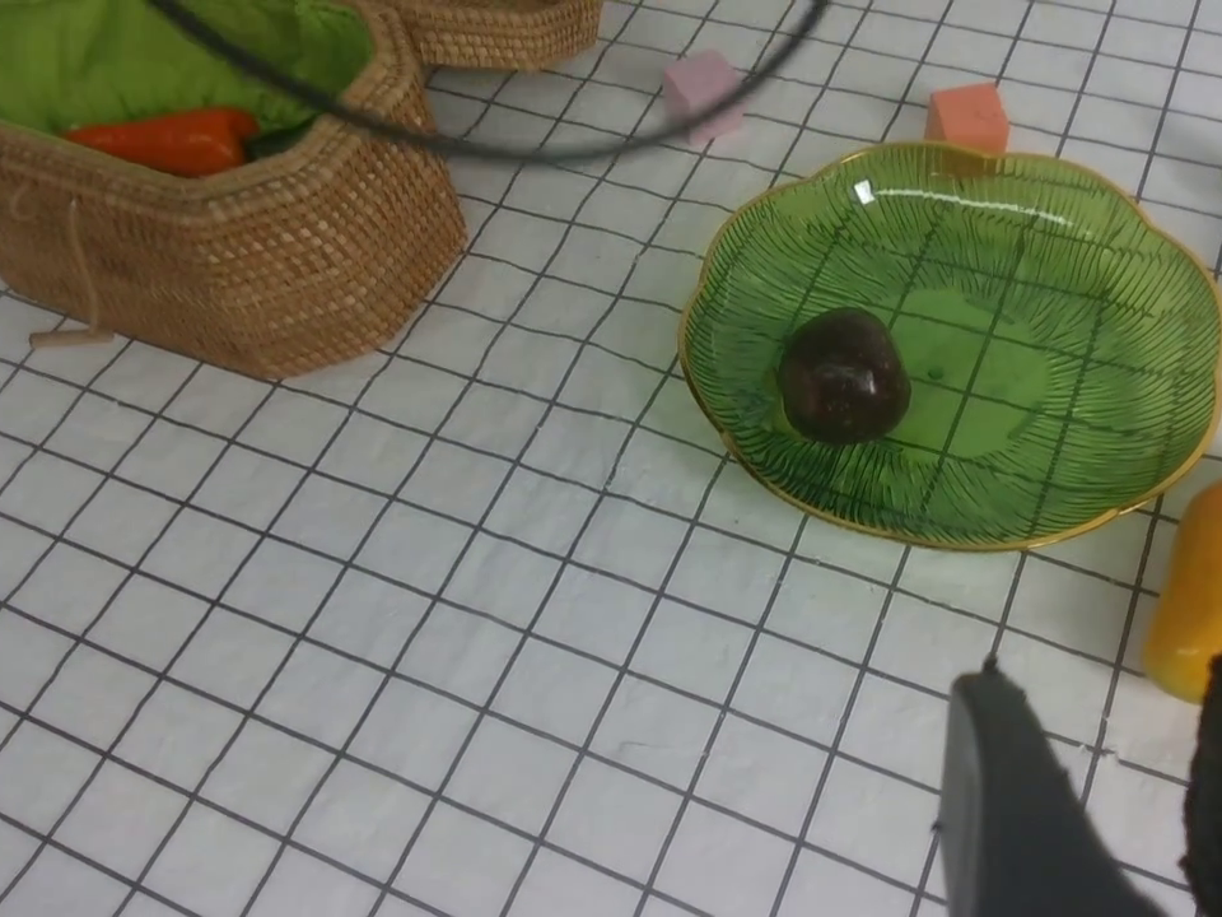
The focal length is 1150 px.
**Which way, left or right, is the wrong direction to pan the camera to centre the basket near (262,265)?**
right

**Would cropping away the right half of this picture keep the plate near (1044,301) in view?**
no

